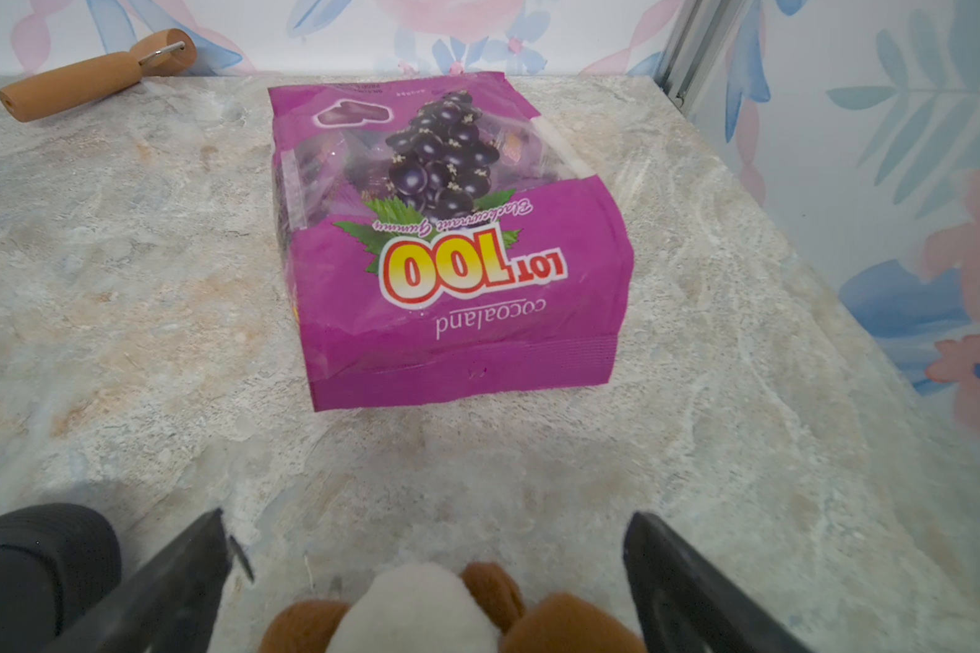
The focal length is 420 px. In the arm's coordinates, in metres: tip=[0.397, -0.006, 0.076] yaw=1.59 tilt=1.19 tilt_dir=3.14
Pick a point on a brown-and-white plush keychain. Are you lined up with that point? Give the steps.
Brown-and-white plush keychain: pixel (434, 623)
Spot straight below the gripper: (432, 573)
Error right in the picture: about 0.001 m
Error up in the picture: about -0.012 m
Picture right, in the arm's axes = (cos(yaw), sin(yaw)) = (cos(1.59), sin(1.59)) = (-0.019, 1.000)
Picture up, in the arm's axes = (-sin(yaw), cos(yaw)) = (-1.000, -0.019)
Move = error right * picture right + error up * picture up = 0.001 * (-0.019, 1.000) + (-0.012) * (-1.000, -0.019) = (0.012, 0.001) m
Target = tip + move = (0.397, -0.006) + (0.012, 0.001) = (0.409, -0.005) m
Distance to move = sqrt(0.012^2 + 0.001^2) = 0.012 m
Lined up (within 0.02 m)? 0.012 < 0.02, so yes
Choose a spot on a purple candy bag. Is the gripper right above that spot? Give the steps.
Purple candy bag: pixel (447, 237)
Spot straight below the gripper: (432, 573)
Error right in the picture: about 0.003 m
Error up in the picture: about 0.098 m
Picture right, in the arm's axes = (cos(yaw), sin(yaw)) = (cos(1.59), sin(1.59)) = (-0.019, 1.000)
Picture up, in the arm's axes = (-sin(yaw), cos(yaw)) = (-1.000, -0.019)
Move = error right * picture right + error up * picture up = 0.003 * (-0.019, 1.000) + 0.098 * (-1.000, -0.019) = (-0.098, 0.001) m
Target = tip + move = (0.397, -0.006) + (-0.098, 0.001) = (0.299, -0.005) m
Distance to move = sqrt((-0.098)^2 + 0.001^2) = 0.098 m
Lined up (within 0.02 m)? 0.098 >= 0.02, so no
